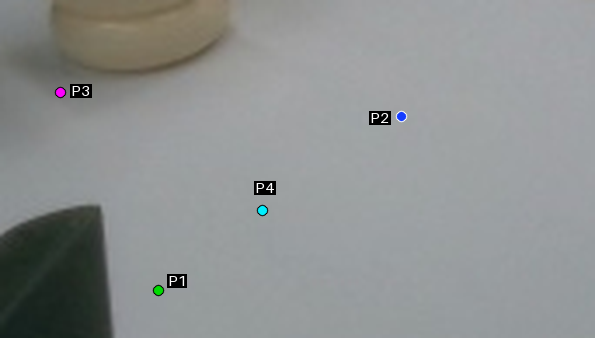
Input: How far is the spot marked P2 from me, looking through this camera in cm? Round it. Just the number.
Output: 36
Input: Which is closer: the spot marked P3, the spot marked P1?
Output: spot marked P1
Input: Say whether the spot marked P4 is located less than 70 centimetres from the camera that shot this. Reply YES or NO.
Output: YES.
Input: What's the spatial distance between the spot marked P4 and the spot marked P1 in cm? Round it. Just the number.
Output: 6
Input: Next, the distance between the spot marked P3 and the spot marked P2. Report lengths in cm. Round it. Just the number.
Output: 18
